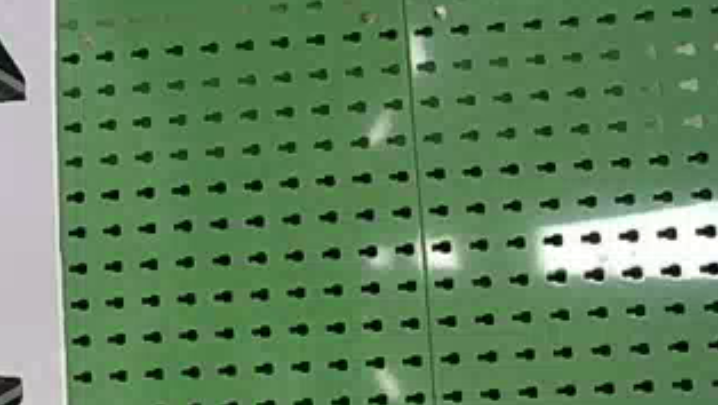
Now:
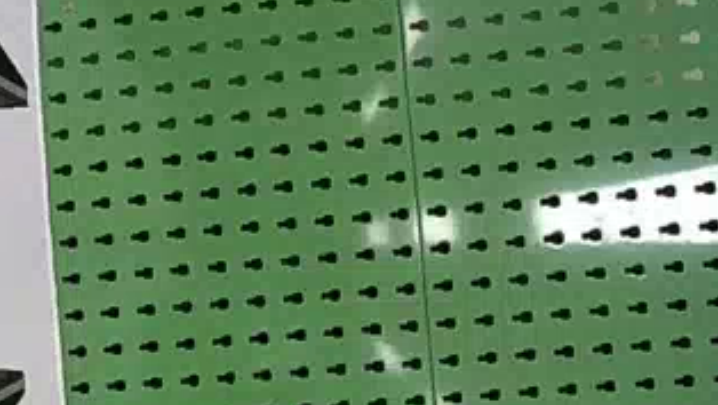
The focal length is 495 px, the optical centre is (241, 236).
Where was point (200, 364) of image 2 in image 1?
[203, 394]
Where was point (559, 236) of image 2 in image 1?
[562, 275]
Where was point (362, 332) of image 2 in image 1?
[366, 366]
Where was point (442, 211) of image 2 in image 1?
[446, 247]
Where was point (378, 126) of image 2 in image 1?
[386, 163]
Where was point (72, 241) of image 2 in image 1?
[81, 266]
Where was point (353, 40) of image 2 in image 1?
[362, 78]
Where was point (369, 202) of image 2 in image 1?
[375, 236]
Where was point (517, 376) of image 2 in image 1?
out of view
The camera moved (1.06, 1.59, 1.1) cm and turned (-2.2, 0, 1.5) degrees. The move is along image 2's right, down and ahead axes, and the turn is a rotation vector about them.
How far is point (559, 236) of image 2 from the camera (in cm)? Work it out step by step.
Same point in image 1: (562, 275)
Lens distortion: small
Without the rotation = (562, 275) rotated by (2.2, 0, -1.5) degrees = (562, 248)
Disparity in y = 248 - 236 = 12 px
Pixels from centre = 248 - 236 = 12 px
Depth = (focal length * move down - pixels from centre * move ahead) / disparity = (495 * 1.59 - 12 * 1.1) / 12 = (787.05 - 13.2) / 12 = 773.85 / 12 = 64.5 cm
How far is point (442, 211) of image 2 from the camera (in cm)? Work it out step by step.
Same point in image 1: (446, 247)
Lens distortion: small
Without the rotation = (446, 247) rotated by (2.2, 0, -1.5) degrees = (446, 223)
Disparity in y = 223 - 211 = 12 px
Pixels from centre = 223 - 236 = -13 px
Depth = (focal length * move down - pixels from centre * move ahead) / disparity = (495 * 1.59 - (-13) * 1.1) / 12 = (787.05 - (-14.3)) / 12 = 801.35 / 12 = 66.8 cm
